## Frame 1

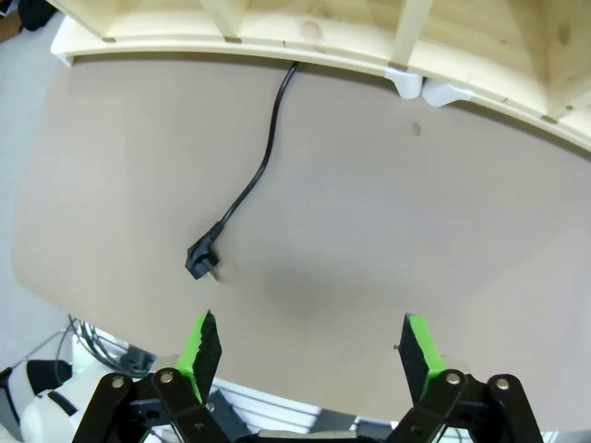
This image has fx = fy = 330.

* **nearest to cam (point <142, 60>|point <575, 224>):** point <575, 224>
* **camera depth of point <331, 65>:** 33.5 cm
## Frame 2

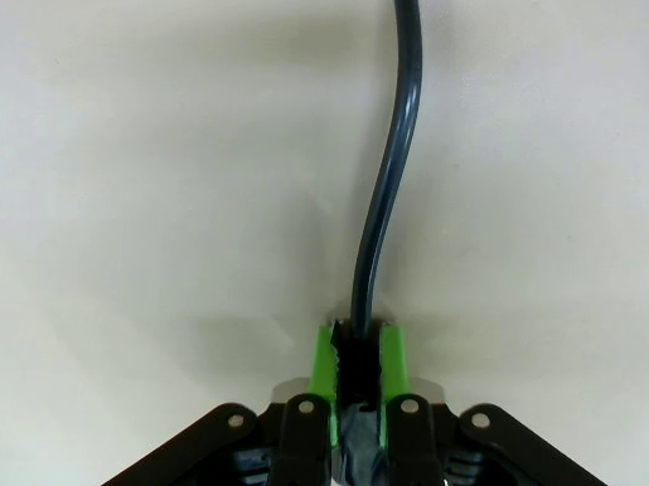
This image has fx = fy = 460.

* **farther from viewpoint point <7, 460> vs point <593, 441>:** point <7, 460>
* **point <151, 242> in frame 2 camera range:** 15.4 cm
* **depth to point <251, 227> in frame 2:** 14.8 cm
